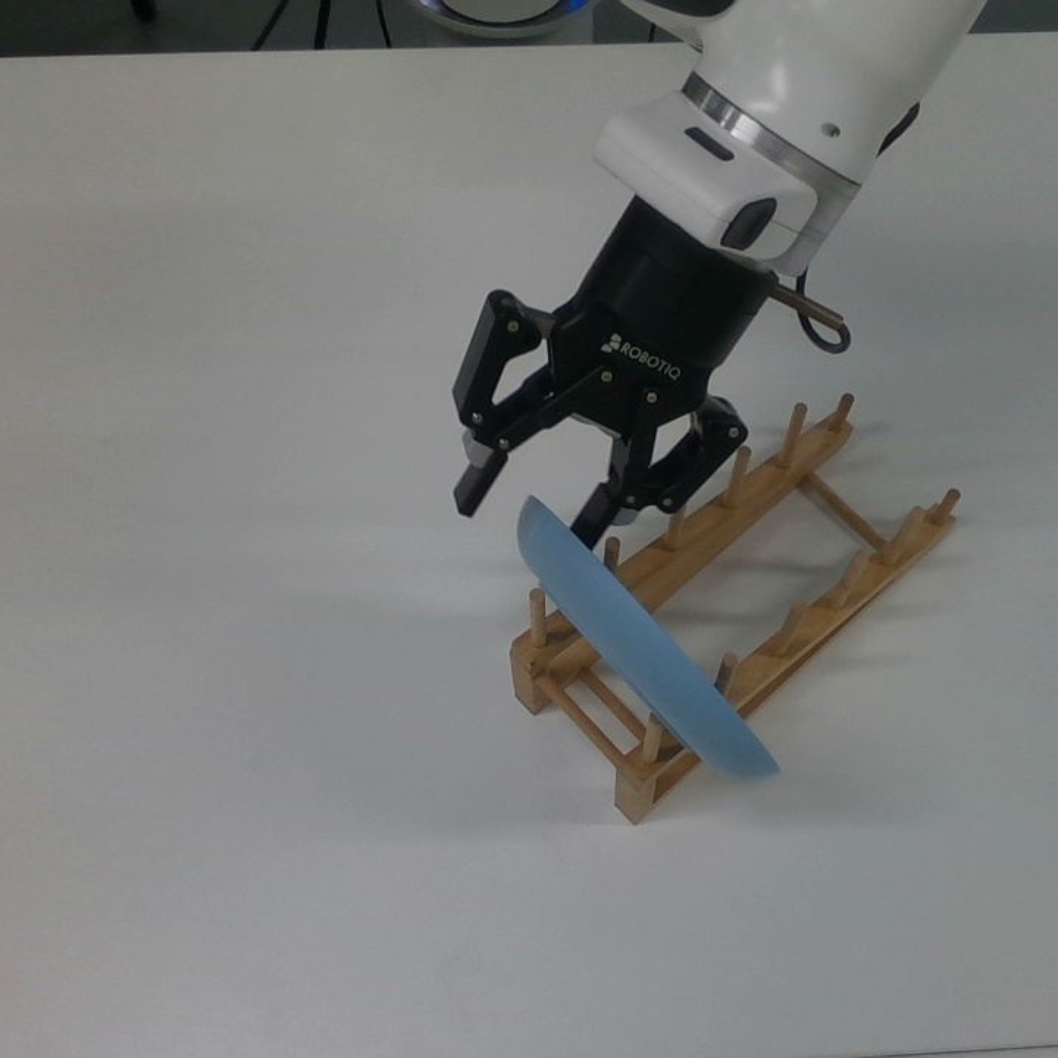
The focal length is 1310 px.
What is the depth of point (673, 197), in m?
0.49
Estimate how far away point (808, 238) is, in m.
0.55
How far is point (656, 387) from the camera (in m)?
0.60
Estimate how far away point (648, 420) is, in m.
0.60
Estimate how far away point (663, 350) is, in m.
0.57
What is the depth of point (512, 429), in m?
0.60
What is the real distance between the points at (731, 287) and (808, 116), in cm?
7.6
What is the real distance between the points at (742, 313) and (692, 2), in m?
0.13
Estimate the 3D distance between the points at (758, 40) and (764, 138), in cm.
3.9
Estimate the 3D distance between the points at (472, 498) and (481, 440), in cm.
3.0
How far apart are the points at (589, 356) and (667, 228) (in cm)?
6.9
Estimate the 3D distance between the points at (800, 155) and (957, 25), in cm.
7.8
